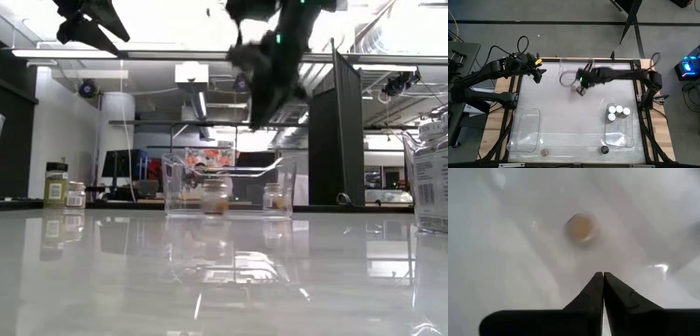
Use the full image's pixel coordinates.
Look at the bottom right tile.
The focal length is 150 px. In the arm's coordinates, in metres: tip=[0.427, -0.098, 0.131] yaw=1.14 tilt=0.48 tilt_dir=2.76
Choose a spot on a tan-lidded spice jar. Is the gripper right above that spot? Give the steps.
Tan-lidded spice jar: pixel (580, 227)
Where the gripper would land: (599, 275)
Gap right in the picture: about -0.030 m
Gap up in the picture: about 0.078 m
Picture right, in the arm's axes = (cos(yaw), sin(yaw)) = (cos(1.14), sin(1.14)) = (0.418, 0.909)
Picture up, in the arm's axes = (-sin(yaw), cos(yaw)) = (-0.909, 0.418)
Move = gap right * picture right + gap up * picture up = -0.030 * (0.418, 0.909) + 0.078 * (-0.909, 0.418) = (-0.083, 0.005) m
Goal = tip + move = (0.427, -0.098) + (-0.083, 0.005) = (0.344, -0.093) m
Distance to move = sqrt((-0.083)^2 + 0.005^2) = 0.083 m
Lined up (within 0.02 m)? 0.083 >= 0.02, so no
